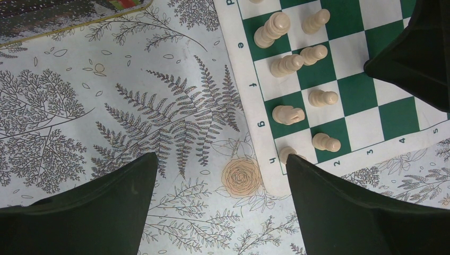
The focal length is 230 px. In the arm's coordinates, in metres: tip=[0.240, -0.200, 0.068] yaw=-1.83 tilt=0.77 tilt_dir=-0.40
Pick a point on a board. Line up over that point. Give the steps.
Board: pixel (383, 123)
Going straight down, the gripper lands at: (214, 142)
Gap right in the image ≈ 0.169 m
Gap up in the image ≈ 0.017 m
Image right, in the arm's axes = (cos(yaw), sin(yaw)) = (cos(-1.83), sin(-1.83)) = (-0.256, -0.967)
Image up, in the arm's axes = (-sin(yaw), cos(yaw)) = (0.967, -0.256)
Move = gap right × image right + gap up × image up = 0.169 × (-0.256, -0.967) + 0.017 × (0.967, -0.256) = (-0.027, -0.168) m
New position = tip + move = (0.240, -0.200) + (-0.027, -0.168) = (0.213, -0.368) m
Length of the move = √((-0.027)² + (-0.168)²) = 0.170 m
Already lined up (within 0.02 m)? 0.170 ≥ 0.02, so no
